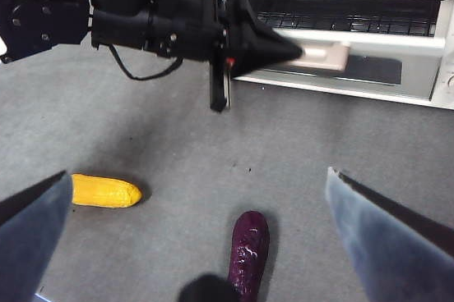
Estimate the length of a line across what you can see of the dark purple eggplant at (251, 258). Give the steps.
True size ≈ 4.0 cm
Endpoints: (231, 256), (266, 260)
Size in the image = √((266 - 231)² + (260 - 256)²) = 35 px
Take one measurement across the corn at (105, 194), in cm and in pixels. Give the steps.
True size ≈ 3.8 cm
Endpoints: (104, 206), (107, 178)
Size in the image = √((107 - 104)² + (206 - 178)²) = 28 px
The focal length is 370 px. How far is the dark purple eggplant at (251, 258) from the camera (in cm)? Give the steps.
Depth = focal length × true size / size in the image = 370 × 4.0 / 35 = 42.3 cm
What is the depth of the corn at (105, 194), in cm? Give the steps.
Depth = focal length × true size / size in the image = 370 × 3.8 / 28 = 50.2 cm
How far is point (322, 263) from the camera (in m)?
0.418
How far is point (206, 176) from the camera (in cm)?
52.4
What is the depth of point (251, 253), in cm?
41.2
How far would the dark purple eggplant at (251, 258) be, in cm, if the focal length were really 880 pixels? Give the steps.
Depth = focal length × true size / size in the image = 880 × 4.0 / 35 = 100.6 cm
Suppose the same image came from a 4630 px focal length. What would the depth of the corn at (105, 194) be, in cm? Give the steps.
Depth = focal length × true size / size in the image = 4630 × 3.8 / 28 = 628.4 cm
